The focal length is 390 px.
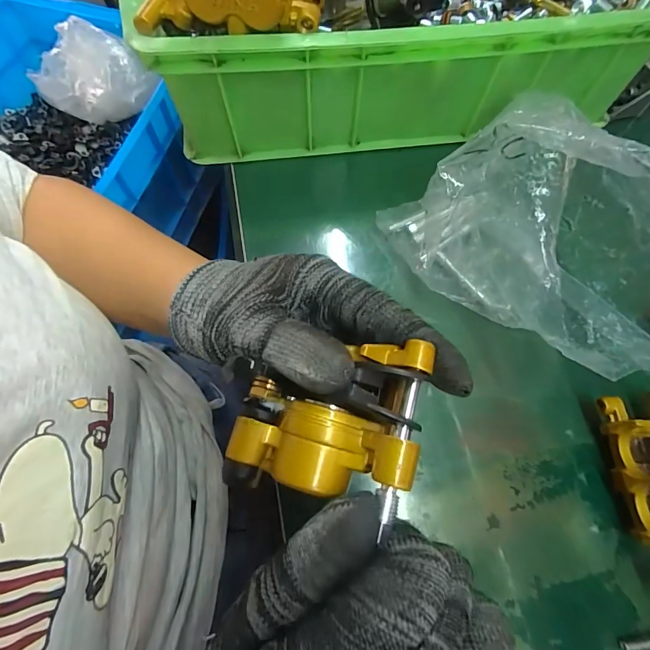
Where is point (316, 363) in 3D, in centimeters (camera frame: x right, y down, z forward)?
(-0.3, 1.3, 14.5)

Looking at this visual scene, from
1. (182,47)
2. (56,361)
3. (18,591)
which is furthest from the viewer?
(182,47)

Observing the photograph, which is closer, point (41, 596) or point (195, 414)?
point (41, 596)

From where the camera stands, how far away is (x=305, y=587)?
13.1cm

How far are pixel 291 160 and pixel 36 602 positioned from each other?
32.8cm

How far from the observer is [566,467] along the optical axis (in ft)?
0.88

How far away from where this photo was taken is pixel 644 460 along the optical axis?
25.3 centimetres

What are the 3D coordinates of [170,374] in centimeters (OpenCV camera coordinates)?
(-13.6, 4.2, 35.9)

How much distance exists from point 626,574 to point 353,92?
0.38 m

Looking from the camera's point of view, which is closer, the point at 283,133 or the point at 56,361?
the point at 56,361

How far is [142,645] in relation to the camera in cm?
23.6

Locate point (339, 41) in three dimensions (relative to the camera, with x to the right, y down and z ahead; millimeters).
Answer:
(11, -192, 248)

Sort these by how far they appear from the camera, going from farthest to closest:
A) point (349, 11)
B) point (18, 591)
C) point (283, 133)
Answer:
point (283, 133)
point (349, 11)
point (18, 591)

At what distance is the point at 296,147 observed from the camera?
0.34 meters

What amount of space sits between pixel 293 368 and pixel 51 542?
0.12 meters

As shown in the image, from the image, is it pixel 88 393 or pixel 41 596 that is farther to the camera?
pixel 88 393

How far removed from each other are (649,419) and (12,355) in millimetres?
360

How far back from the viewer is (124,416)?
0.21 meters

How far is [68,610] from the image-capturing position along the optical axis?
0.16 meters

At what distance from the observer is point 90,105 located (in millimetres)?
643

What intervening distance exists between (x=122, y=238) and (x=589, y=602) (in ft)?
1.20

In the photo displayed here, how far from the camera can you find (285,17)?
24.4cm

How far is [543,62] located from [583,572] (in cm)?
36.5
